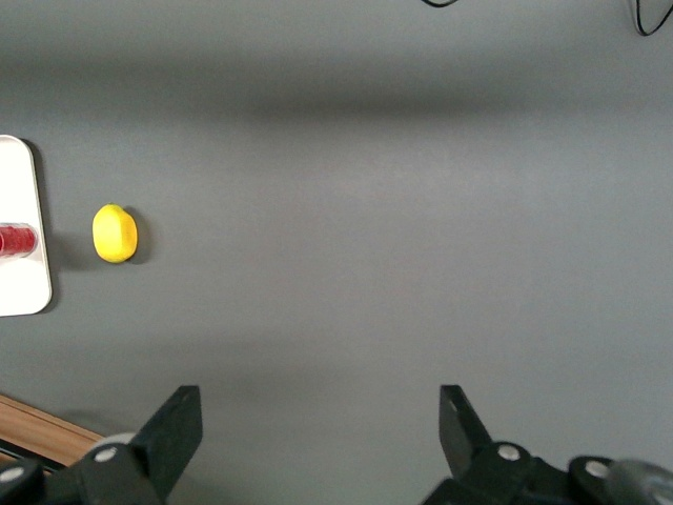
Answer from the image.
Q1. Which of pixel (475,296) and pixel (487,470) is at the greater distance from the camera?
A1. Pixel (475,296)

Q2. Camera-to-pixel (347,105) range?
A2. About 56.8 cm

Q3. In this photo, does pixel (141,155) lie less than 100 cm from the point the shot was taken from? Reply YES or NO.
A3. YES

Q4. Give me the direct distance from pixel (347,105) to pixel (475,296).
A4. About 32.4 cm

